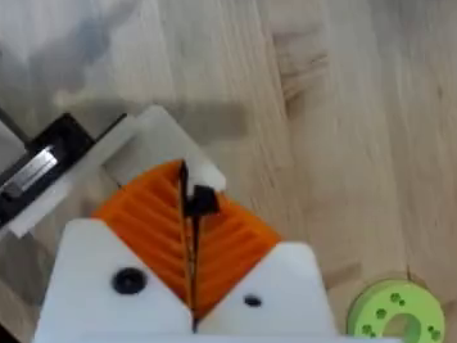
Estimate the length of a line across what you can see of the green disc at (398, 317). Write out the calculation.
Real size ≈ 8.9 cm
Endpoints: (360, 296), (442, 342)
Apparent size = √((442 - 360)² + (342 - 296)²) = 94 px
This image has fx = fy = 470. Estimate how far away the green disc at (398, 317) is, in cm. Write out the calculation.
Depth = focal length × real size / apparent size = 470 × 8.9 / 94 = 44.5 cm
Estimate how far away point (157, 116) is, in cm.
21.9
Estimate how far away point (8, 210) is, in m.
0.196
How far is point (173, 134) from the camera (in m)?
0.222
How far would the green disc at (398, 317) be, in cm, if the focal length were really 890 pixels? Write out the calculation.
Depth = focal length × real size / apparent size = 890 × 8.9 / 94 = 84.3 cm
